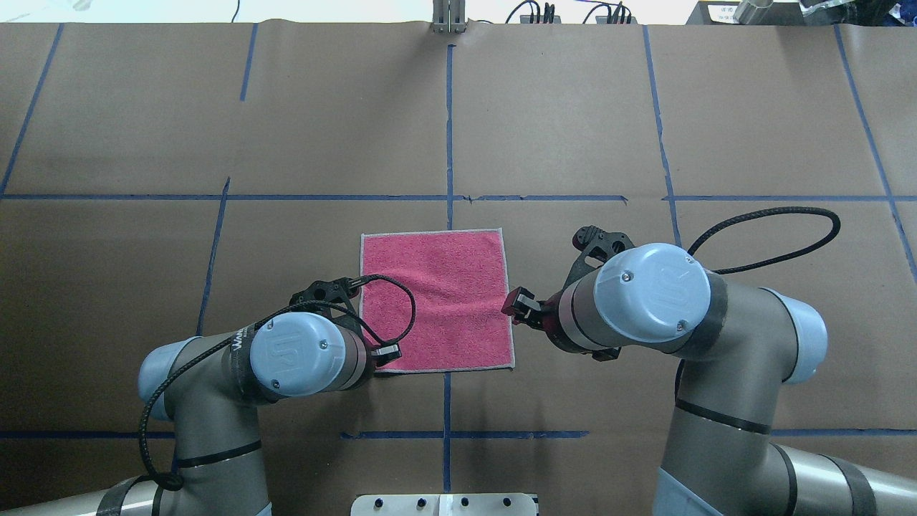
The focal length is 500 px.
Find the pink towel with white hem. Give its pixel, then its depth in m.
(438, 294), 0.829 m
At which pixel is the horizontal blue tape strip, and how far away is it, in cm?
(3, 196), 89.0 cm
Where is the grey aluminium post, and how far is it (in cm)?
(448, 16), 98.9 cm
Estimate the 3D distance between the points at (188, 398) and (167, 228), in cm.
50.9
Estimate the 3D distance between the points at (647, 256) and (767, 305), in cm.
11.7
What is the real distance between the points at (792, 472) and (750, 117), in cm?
78.1
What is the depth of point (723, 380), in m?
0.402
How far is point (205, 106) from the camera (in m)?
0.968
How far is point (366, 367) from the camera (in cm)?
60.6
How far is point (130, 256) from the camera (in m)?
0.854
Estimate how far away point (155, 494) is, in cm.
45.9
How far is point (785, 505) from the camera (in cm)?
39.3
